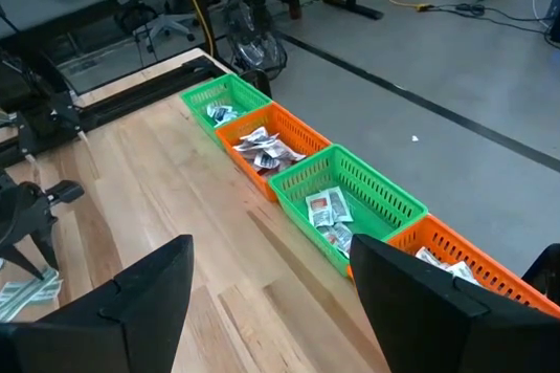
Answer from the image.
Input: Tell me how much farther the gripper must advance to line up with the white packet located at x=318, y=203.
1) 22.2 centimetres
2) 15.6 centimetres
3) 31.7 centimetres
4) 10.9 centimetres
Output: 3
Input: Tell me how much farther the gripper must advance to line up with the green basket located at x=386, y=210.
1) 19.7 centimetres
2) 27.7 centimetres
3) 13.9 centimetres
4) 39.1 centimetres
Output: 2
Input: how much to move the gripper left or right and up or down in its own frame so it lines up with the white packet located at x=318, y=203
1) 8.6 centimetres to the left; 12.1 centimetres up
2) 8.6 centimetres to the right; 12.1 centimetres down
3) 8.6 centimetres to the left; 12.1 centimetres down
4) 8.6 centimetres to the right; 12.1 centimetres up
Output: 2
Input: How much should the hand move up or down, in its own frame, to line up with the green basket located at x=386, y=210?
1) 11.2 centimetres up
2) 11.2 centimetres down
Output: 2
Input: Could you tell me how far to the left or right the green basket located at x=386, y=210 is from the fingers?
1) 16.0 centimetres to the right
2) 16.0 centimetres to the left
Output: 1
